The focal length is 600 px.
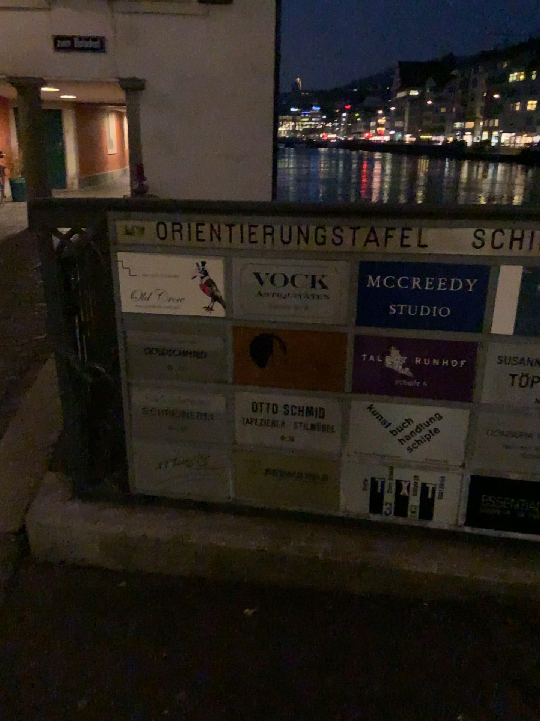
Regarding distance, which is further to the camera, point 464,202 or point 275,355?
point 275,355

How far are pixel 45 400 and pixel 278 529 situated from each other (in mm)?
1947

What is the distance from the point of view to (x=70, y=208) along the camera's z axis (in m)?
1.78

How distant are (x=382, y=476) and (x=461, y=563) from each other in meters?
0.34

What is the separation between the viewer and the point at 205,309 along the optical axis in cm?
174

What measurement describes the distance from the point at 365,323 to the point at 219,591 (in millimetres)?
949

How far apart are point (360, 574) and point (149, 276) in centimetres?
110

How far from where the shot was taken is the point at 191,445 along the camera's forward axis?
1.90 meters

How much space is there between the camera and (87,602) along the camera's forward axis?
72.0 inches

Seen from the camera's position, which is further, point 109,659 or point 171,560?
point 171,560

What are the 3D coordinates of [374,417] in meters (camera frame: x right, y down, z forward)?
(0.31, 0.19, 1.73)

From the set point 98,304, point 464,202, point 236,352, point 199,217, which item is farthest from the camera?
point 98,304

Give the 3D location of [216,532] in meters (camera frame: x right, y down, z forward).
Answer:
(-0.17, 0.58, 1.91)

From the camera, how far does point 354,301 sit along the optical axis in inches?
64.3

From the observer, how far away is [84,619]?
176 cm

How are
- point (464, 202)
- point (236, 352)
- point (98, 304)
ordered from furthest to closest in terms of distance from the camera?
point (98, 304), point (236, 352), point (464, 202)

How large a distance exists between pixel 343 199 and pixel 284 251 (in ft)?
0.71

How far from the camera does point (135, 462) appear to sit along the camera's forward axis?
1955mm

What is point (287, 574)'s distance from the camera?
1.86 meters

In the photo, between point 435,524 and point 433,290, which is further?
point 435,524

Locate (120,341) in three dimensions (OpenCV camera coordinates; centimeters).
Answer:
(-45, -4, 183)

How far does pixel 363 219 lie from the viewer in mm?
1562

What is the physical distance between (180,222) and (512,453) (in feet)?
3.73
